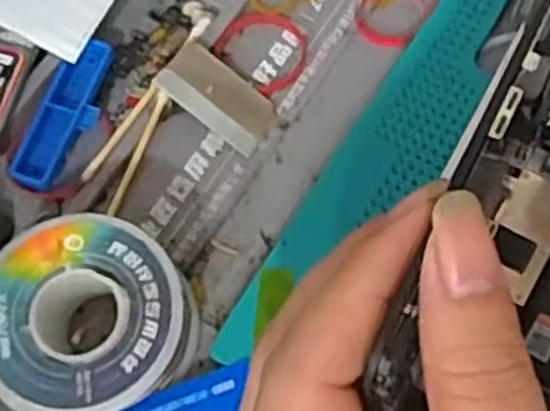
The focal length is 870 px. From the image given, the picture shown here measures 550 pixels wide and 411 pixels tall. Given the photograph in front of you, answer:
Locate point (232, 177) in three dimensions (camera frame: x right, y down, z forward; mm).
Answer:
(-13, -9, 280)

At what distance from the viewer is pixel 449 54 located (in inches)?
11.11

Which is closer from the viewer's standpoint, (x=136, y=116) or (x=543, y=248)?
(x=543, y=248)

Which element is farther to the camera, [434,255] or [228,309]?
[228,309]

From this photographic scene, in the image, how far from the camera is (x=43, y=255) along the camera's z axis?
24.2 cm

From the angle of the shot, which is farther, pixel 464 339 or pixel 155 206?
pixel 155 206

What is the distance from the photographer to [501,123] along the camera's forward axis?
0.19 metres

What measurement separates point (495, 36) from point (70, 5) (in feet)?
0.45

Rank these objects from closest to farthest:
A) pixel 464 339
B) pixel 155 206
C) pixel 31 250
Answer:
pixel 464 339, pixel 31 250, pixel 155 206

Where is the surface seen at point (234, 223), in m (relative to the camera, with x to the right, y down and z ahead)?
(-0.012, 0.006, 0.276)

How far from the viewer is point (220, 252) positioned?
0.898 feet

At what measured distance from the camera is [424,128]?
0.28 meters

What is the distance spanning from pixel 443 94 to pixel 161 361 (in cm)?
12.3

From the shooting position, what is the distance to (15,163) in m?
0.28

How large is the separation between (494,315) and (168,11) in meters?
0.18

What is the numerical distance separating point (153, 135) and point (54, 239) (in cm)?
5.7

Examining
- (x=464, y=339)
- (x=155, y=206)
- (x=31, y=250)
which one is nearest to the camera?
(x=464, y=339)

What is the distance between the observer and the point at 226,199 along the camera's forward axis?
278 mm

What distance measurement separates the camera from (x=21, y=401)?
232mm

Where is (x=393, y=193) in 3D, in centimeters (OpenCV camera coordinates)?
(3.7, -0.4, 26.8)

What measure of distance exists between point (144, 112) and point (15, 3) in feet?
0.16

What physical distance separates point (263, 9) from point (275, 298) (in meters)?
0.10

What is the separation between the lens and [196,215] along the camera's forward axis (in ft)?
0.91
